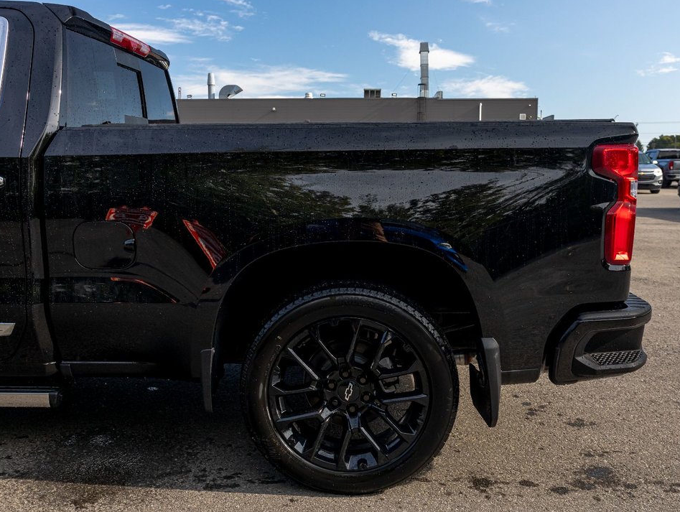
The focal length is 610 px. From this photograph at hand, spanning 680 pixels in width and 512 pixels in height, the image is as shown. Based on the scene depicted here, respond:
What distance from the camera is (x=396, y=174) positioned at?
2483 millimetres

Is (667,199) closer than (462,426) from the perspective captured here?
No

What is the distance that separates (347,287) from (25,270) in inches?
52.8

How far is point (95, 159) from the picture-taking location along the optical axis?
250cm

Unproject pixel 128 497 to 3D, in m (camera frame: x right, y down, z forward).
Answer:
(-0.90, 1.03, 2.61)

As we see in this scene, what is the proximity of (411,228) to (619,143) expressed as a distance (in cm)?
93

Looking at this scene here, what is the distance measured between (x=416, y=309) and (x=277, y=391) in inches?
26.8

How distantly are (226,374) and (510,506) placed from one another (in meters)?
2.23

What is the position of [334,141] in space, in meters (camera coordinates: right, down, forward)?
(-0.02, -0.47, 2.50)

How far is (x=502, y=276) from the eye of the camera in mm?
2528

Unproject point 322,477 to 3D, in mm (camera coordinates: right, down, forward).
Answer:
(-74, 942, 2600)

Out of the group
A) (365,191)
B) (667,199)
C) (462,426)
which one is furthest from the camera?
(667,199)

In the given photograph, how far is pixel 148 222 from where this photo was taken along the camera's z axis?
8.19 ft

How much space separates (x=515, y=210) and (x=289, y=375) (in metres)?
1.91

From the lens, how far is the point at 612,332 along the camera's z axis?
2605mm

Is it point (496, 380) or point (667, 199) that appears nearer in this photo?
point (496, 380)

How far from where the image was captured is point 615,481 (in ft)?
9.03

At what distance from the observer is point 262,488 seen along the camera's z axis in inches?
106

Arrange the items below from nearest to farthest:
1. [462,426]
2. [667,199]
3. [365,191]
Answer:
[365,191] < [462,426] < [667,199]

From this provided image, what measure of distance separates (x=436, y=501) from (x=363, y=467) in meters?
0.34

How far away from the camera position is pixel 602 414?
3491 millimetres

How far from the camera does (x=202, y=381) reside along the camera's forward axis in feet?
8.49

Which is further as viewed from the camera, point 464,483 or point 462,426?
point 462,426
